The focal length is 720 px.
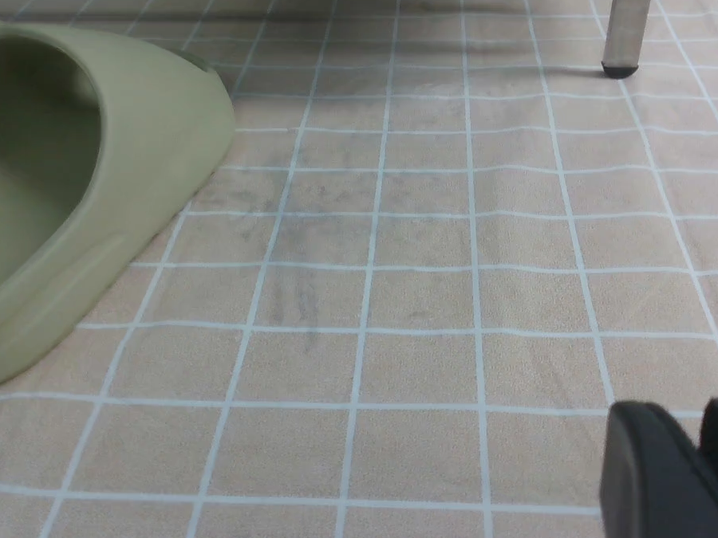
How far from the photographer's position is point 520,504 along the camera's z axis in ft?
0.79

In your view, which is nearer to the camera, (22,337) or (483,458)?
(483,458)

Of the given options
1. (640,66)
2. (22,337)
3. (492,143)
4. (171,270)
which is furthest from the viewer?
(640,66)

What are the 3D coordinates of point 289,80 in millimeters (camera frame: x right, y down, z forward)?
(-46, -125, 488)

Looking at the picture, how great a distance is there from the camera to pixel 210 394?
0.949 ft

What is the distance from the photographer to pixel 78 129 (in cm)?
38.2

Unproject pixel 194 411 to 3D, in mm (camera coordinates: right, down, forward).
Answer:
(-64, 56, 284)

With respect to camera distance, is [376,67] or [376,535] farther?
[376,67]

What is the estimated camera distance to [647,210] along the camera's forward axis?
35.9 centimetres

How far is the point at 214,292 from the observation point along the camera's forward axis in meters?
0.34

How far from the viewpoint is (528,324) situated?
30.6 cm

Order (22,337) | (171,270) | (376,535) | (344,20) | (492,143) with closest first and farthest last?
(376,535) < (22,337) < (171,270) < (492,143) < (344,20)

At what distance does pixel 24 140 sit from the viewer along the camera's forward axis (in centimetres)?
36.1

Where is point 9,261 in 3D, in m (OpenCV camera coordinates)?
(-0.158, -0.003, 0.336)

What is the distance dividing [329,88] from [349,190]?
0.381 ft

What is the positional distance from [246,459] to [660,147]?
0.937 ft

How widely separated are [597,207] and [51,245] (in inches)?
9.94

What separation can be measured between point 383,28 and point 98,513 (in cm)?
40.3

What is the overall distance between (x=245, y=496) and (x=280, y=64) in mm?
337

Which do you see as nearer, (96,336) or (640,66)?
(96,336)

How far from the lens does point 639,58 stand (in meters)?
0.46

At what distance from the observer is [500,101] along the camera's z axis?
44.9 cm

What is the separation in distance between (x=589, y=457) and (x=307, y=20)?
41.7cm
